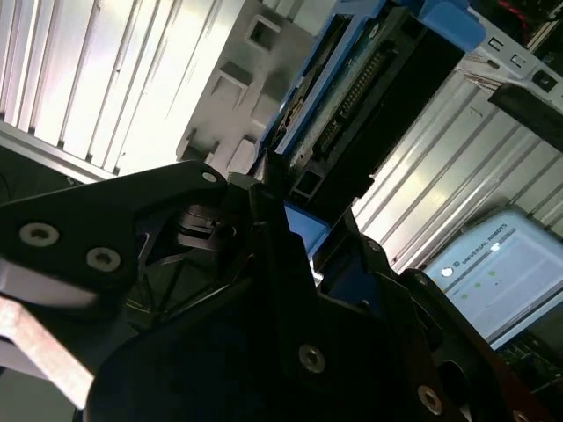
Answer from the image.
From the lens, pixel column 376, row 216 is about 52.3 centimetres away.
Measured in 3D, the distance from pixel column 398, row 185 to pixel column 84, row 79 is 44.0 centimetres.
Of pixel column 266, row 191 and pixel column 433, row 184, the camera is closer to pixel column 266, row 191.
